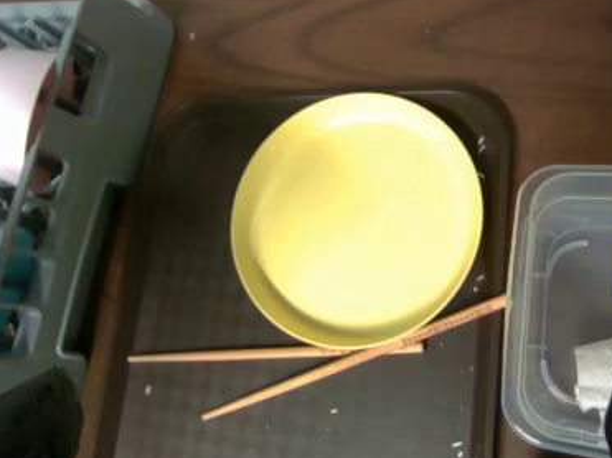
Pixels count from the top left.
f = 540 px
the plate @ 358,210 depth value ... 39.5 centimetres
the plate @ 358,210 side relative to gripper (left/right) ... Right
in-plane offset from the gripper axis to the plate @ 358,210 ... Right 1.4 centimetres; down 8.5 centimetres
